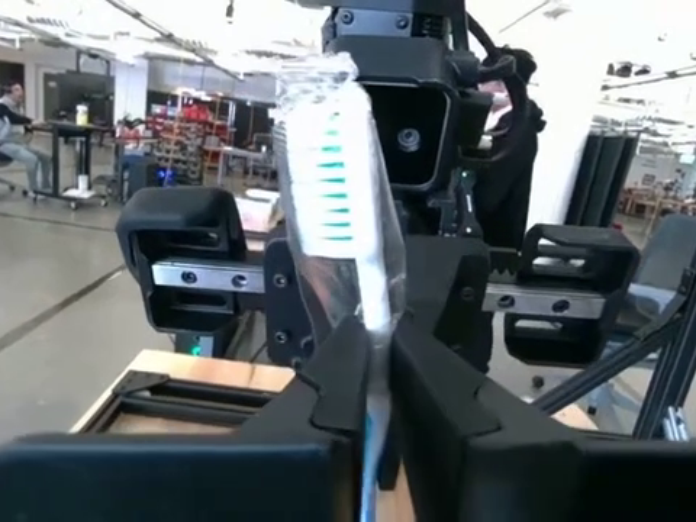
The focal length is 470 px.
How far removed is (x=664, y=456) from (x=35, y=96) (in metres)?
6.096

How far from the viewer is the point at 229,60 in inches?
199.90

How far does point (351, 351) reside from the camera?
0.085 m

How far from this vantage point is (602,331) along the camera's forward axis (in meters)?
0.180

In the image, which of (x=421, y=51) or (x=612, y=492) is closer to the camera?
(x=612, y=492)

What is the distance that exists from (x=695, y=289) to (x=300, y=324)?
0.617 m

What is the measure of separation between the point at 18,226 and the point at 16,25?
2082 mm

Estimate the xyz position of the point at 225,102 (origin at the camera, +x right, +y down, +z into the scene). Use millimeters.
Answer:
(-1349, -1742, 5113)

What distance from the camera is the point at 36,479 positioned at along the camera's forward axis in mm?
34

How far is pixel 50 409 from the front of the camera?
1906mm

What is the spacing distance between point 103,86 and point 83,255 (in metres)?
2.173

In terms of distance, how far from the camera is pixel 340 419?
62mm

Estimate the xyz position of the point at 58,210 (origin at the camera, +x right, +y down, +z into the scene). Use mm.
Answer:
(-3238, -560, 5118)

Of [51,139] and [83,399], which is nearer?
[83,399]

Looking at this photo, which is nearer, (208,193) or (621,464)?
(621,464)

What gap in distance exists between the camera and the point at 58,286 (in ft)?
10.386

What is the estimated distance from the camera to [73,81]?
4874 mm

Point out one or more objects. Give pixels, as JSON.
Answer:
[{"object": "wrapped handle", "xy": [371, 413]}]
